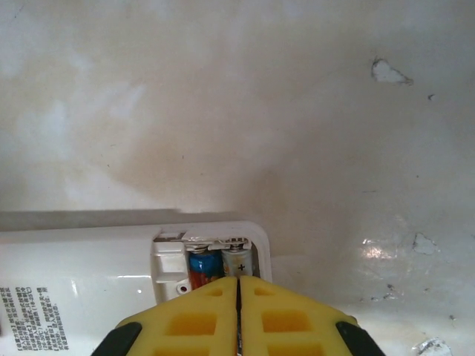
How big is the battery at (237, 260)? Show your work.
Real size: about 1.1 cm
Opposite edges: (236, 244), (238, 276)
Size in pixels = sqrt((238 - 236)^2 + (276 - 244)^2) = 32 px
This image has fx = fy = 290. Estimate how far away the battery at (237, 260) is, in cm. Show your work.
Depth = focal length * real size / size in pixels = 290 * 1.1 / 32 = 10.0 cm
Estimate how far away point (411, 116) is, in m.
0.084
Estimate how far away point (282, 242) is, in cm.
9.9
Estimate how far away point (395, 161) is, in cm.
8.7
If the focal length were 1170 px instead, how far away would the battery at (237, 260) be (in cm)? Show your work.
Depth = focal length * real size / size in pixels = 1170 * 1.1 / 32 = 40.2 cm
